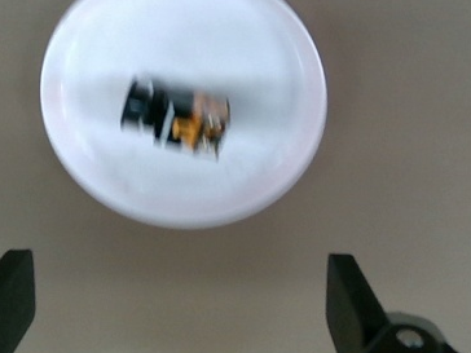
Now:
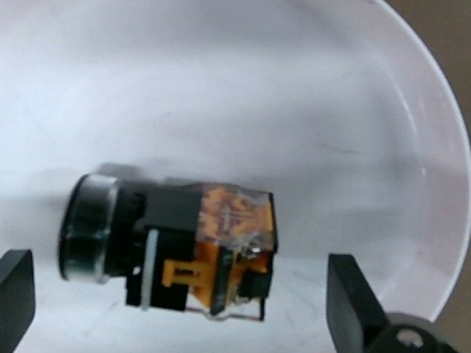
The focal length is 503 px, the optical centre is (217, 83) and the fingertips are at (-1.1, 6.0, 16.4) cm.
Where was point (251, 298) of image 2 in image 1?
[213, 150]
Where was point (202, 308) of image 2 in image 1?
[189, 152]
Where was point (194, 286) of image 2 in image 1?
[187, 141]
